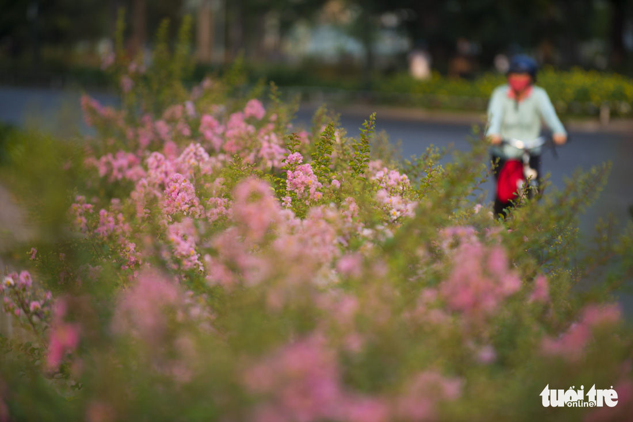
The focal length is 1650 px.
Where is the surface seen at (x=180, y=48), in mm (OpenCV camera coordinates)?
(-1609, -1929, 19469)

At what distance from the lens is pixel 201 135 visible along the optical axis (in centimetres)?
1644

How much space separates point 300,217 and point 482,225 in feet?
3.40

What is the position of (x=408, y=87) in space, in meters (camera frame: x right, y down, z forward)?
(3.50, -4.70, 62.37)

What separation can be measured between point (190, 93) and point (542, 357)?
14.2 metres

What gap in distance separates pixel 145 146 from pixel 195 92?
6.74ft

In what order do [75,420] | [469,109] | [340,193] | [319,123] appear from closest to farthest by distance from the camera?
[75,420], [340,193], [319,123], [469,109]

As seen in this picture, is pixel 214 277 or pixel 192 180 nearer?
pixel 214 277

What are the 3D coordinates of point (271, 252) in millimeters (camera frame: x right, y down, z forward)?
(-175, 161, 6461)

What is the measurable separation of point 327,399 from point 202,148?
24.9 feet

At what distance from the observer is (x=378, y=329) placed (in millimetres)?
5328

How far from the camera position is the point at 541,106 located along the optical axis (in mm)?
15625

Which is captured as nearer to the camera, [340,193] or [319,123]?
[340,193]

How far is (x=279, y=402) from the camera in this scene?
15.4ft

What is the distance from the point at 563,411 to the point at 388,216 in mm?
3608

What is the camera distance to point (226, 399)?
4926 mm

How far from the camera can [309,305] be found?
561cm

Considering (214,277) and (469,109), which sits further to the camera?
(469,109)

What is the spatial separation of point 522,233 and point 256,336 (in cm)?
316

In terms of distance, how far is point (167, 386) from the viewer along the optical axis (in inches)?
220

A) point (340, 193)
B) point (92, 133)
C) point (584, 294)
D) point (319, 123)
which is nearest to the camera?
point (584, 294)

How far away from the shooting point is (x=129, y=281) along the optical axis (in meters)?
8.99

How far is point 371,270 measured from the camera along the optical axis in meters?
6.03
